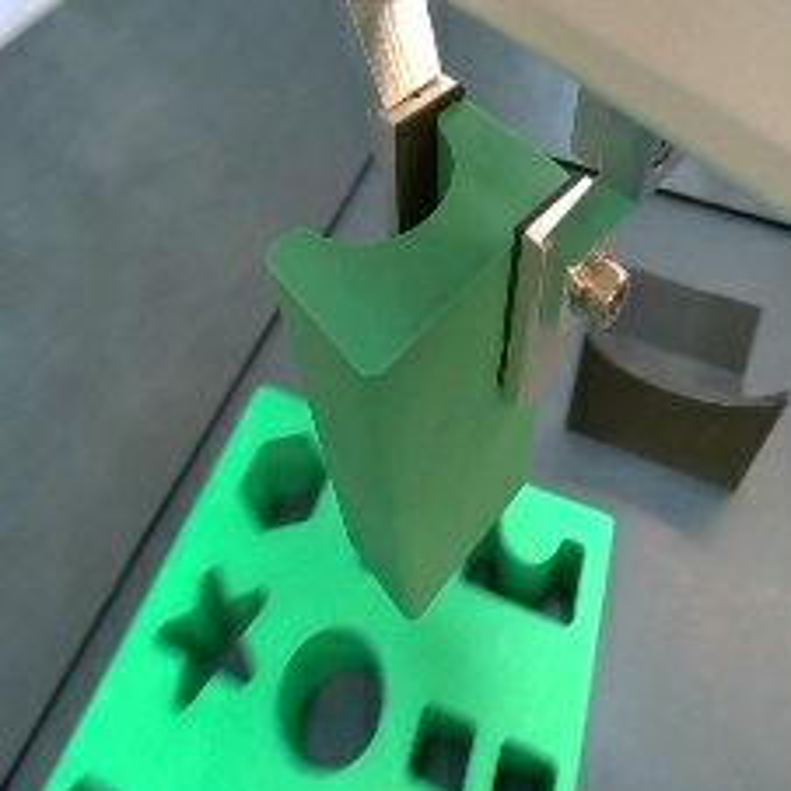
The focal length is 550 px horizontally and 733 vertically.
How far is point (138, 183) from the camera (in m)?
0.369
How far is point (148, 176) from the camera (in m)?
0.376
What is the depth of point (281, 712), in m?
0.272
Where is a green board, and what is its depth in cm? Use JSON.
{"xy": [197, 743], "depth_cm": 25.8}
